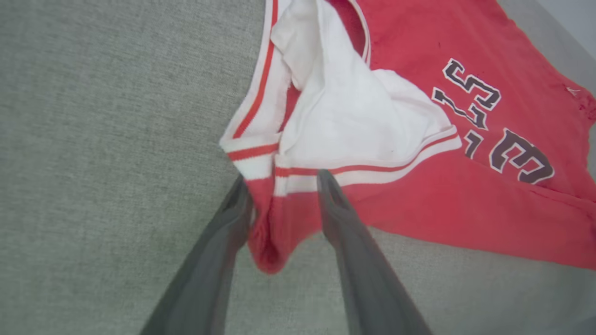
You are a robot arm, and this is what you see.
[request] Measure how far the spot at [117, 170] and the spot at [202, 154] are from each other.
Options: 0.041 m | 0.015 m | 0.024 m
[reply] 0.041 m
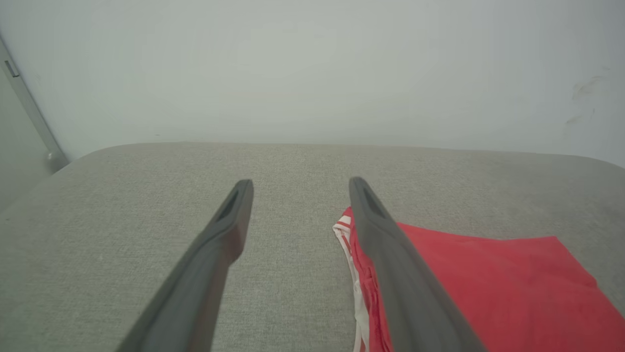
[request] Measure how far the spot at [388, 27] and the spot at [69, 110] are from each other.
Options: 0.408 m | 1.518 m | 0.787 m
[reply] 0.787 m
